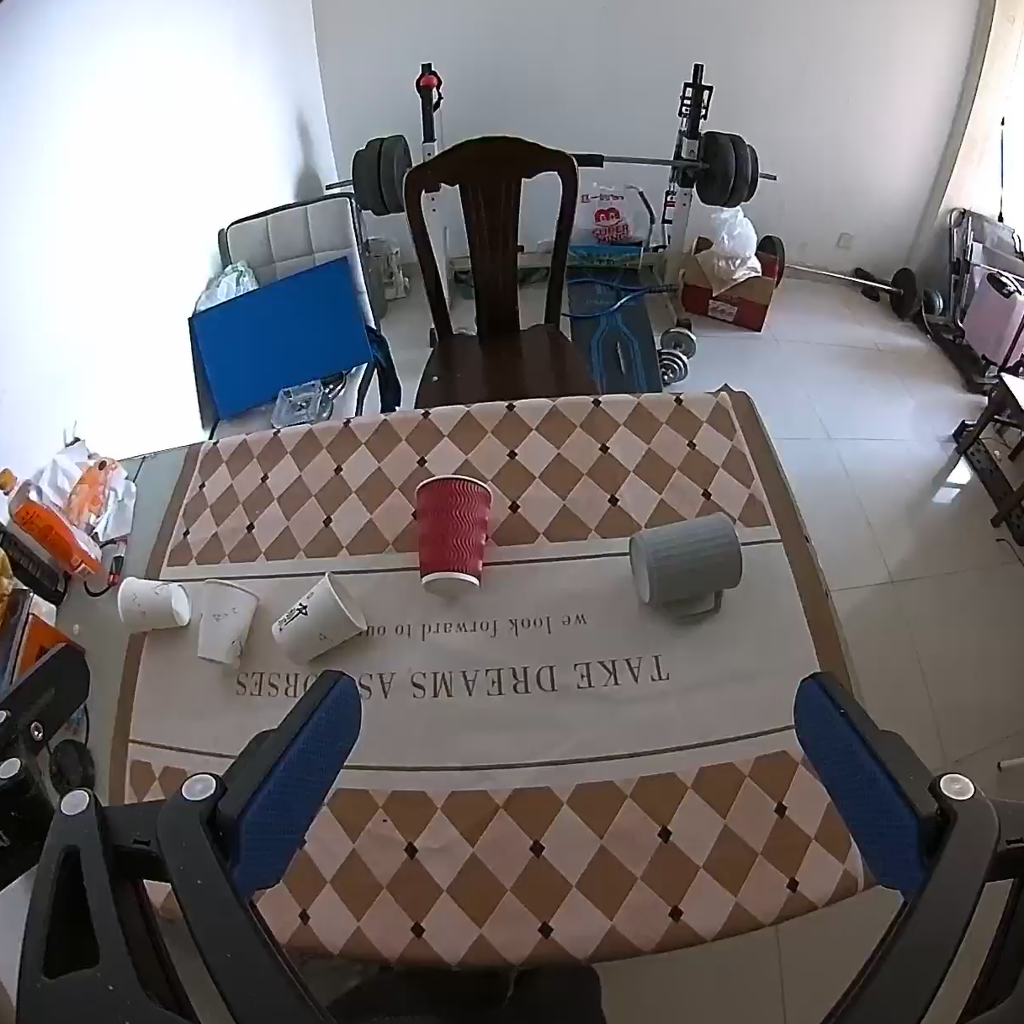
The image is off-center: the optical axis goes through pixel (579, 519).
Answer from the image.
How is the grey mug positioned relative to the camera? Give its x, y, z in millimetres, where the axes are x right, y down, z forward.
=> (112, 40, 517)
Express the location of the red ribbed paper cup relative to the camera as a 3D vector in millimetres, with the axes being x right, y down, z forward.
=> (-132, -23, 541)
Give three numbers, x, y, z, in millimetres: the position of the black disc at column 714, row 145 relative to the camera, with axes x right, y down, z forward.
=> (529, -1452, 1542)
